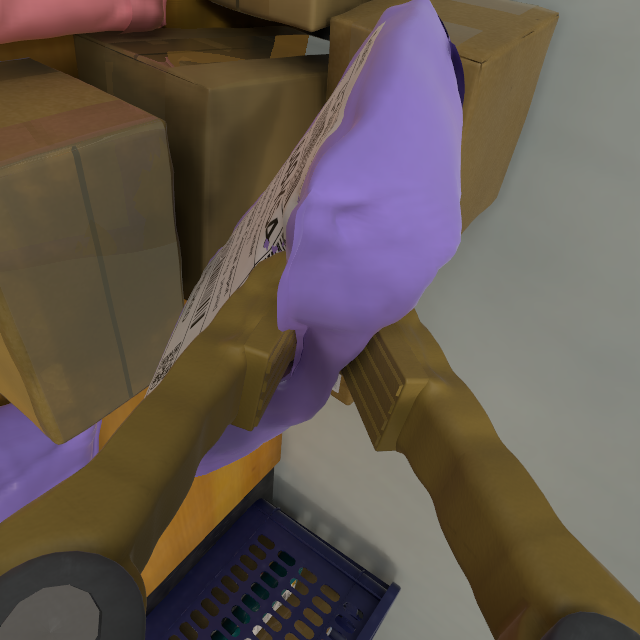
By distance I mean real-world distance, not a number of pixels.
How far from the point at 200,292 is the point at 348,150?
0.437 feet

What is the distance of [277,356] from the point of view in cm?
10.1

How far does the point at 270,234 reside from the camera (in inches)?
5.64

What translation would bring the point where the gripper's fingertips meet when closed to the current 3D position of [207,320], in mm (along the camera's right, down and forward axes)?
(-38, 4, 31)

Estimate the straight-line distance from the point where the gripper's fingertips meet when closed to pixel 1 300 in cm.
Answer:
13.4

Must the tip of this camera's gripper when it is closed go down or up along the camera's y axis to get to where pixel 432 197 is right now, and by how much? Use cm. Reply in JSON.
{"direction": "up", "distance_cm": 1.8}

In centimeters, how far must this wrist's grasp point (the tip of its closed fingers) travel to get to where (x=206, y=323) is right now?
4.9

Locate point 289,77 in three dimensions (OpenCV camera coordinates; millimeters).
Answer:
(-16, -127, 262)

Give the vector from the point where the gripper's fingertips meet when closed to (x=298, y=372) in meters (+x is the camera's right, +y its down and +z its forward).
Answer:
(-0.007, 0.018, -0.005)

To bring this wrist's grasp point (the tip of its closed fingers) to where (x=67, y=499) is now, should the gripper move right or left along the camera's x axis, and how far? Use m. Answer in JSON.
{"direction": "left", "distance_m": 0.033}

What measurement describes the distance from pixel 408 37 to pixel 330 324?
0.073 meters

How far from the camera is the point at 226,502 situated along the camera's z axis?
756mm

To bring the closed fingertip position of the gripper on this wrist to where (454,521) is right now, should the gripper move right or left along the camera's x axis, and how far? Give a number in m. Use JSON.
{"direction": "right", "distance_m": 0.023}

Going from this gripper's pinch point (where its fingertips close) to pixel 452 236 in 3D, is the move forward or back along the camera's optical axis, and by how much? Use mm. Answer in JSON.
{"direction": "back", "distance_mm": 39}

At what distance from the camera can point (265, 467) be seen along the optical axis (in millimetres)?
819

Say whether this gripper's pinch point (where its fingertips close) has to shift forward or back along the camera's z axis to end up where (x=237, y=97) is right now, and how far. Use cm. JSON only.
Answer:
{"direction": "forward", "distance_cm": 10.2}

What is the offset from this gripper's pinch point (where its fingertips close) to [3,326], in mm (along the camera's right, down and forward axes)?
(-127, 7, 64)

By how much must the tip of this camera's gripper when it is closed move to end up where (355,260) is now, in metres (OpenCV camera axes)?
(0.005, -0.006, -0.050)

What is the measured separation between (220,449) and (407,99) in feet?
0.339

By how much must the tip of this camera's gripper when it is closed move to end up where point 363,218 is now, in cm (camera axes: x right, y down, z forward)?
(0.6, -1.2, -5.4)
